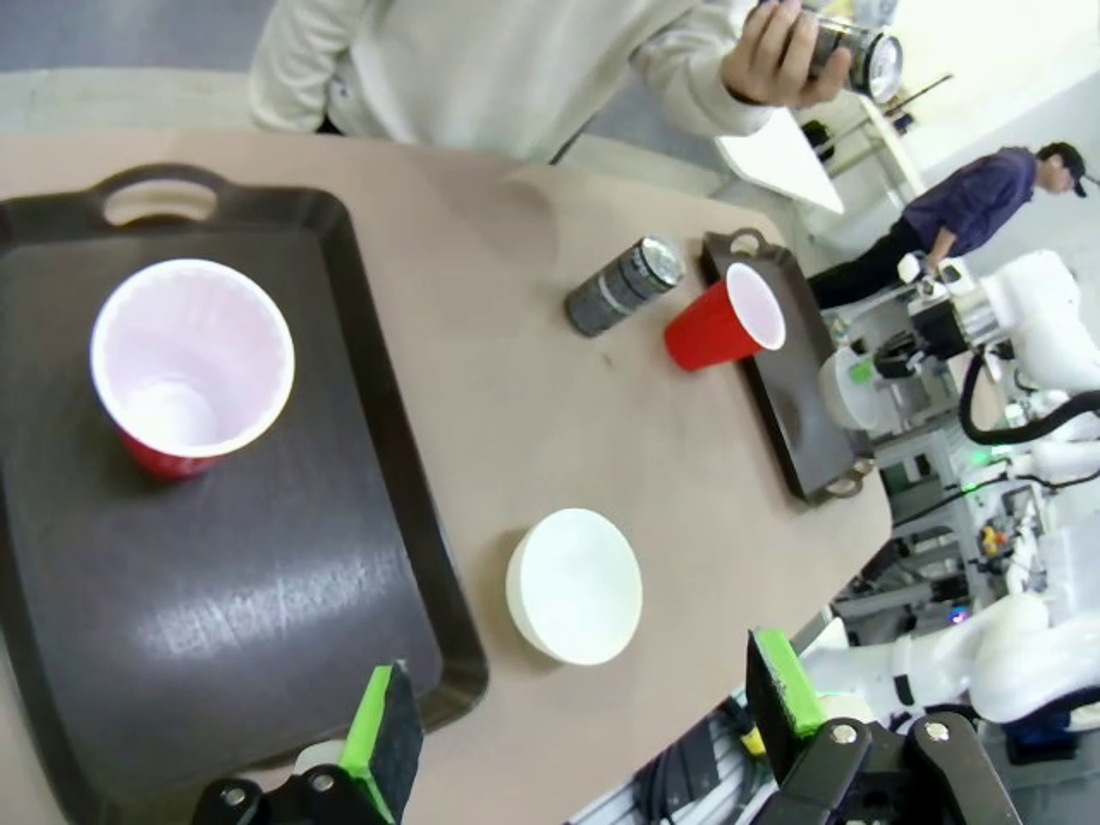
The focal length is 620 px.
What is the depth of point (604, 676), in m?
0.477
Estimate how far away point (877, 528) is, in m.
0.898
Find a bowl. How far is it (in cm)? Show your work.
Position in the image: (574, 576)
Edges: (574, 509), (574, 662)
Size in pixels = 662 − 509 = 153 px
Physical size ≈ 11.0 cm
Depth = focal length × physical size / size in pixels = 620 × 11.0 / 153 = 44.6 cm
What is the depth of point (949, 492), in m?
2.067
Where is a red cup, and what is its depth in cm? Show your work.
Position in the image: (734, 322)
Edges: (698, 299), (752, 354)
Size in pixels = √((752 − 698)² + (354 − 299)²) = 77 px
Physical size ≈ 8.0 cm
Depth = focal length × physical size / size in pixels = 620 × 8.0 / 77 = 64.4 cm
